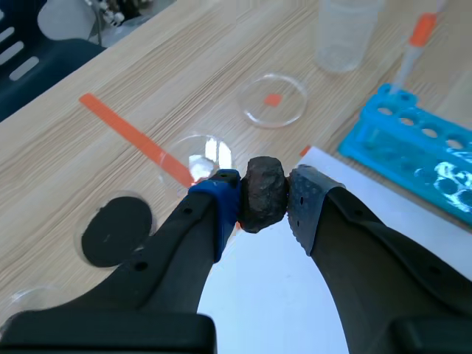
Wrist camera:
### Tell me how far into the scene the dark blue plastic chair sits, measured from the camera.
around 984 mm

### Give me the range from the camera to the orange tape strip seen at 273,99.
around 396 mm

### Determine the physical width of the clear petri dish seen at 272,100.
around 94 mm

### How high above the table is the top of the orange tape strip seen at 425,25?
around 155 mm

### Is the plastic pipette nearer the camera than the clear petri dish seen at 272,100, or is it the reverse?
the plastic pipette

